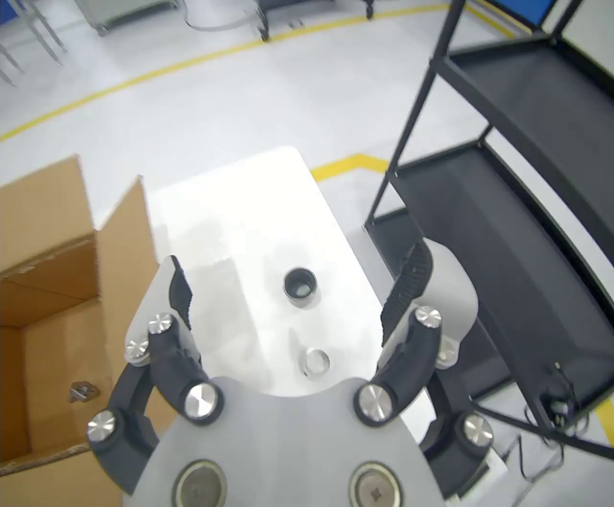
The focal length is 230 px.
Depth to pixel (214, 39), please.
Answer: 172.1 cm
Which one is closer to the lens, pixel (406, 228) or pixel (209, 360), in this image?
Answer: Pixel (209, 360)
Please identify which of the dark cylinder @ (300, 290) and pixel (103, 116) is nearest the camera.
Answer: The dark cylinder @ (300, 290)
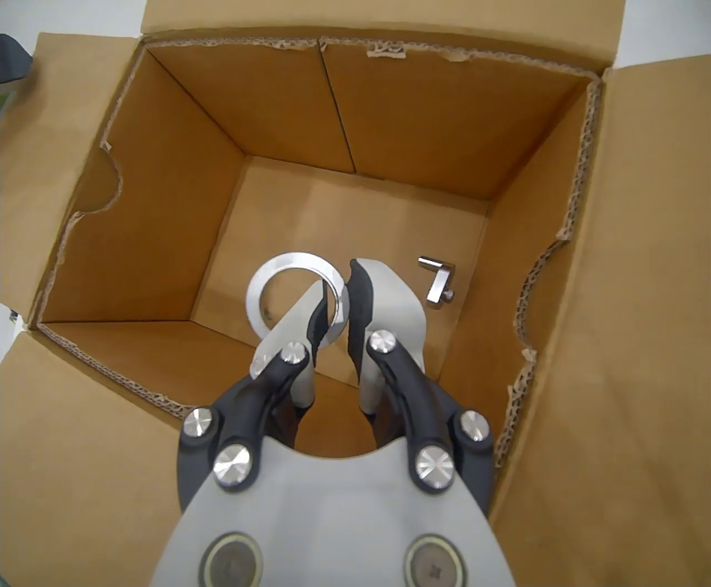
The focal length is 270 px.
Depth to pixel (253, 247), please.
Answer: 30.7 cm
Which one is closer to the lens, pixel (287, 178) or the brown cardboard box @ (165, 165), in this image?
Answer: The brown cardboard box @ (165, 165)
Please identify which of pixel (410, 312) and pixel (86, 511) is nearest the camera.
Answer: Pixel (410, 312)
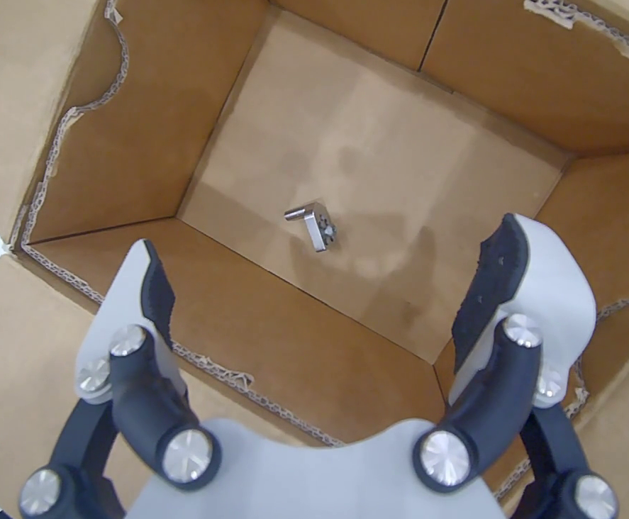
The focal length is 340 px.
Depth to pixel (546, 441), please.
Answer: 7.7 cm
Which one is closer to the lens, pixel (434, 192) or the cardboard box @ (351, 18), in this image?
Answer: The cardboard box @ (351, 18)
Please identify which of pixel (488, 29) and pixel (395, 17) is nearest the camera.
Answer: Pixel (488, 29)
